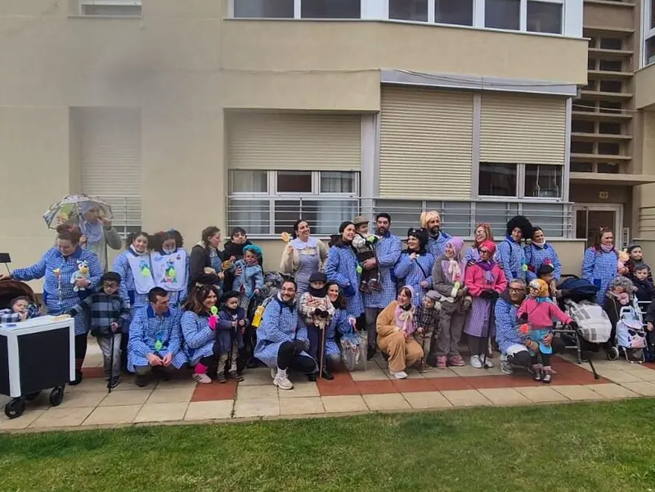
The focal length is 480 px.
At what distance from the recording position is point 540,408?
4.76 metres

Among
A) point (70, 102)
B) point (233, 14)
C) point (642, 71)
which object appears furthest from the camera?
point (642, 71)

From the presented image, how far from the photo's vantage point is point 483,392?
17.1ft

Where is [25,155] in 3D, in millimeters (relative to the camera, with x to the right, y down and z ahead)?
(-4487, -1351, 6711)

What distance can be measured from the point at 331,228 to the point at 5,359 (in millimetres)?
4892

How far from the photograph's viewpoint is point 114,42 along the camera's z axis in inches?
155

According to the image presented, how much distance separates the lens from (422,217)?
670 centimetres

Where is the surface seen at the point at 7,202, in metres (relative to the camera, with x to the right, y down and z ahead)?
(-4.76, -0.65, 6.69)

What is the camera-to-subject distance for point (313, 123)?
7632mm

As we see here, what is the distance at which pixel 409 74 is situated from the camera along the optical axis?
24.9 ft

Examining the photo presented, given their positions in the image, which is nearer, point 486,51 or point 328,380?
point 328,380

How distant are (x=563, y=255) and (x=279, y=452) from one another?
20.5 ft

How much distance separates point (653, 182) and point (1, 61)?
35.4 feet

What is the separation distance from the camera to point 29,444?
3568mm

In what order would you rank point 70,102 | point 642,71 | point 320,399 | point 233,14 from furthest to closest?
point 642,71 > point 233,14 > point 320,399 > point 70,102

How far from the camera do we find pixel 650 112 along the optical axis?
32.2 ft

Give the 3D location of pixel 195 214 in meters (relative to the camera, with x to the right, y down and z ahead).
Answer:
(-2.02, -0.47, 7.10)

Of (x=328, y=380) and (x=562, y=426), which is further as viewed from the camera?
(x=328, y=380)

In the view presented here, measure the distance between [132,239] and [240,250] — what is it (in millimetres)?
1370

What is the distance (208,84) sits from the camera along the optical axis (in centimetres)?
412

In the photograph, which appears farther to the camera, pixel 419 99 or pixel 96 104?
pixel 419 99

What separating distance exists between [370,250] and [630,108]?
7091 millimetres

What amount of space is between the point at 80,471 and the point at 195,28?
13.2ft
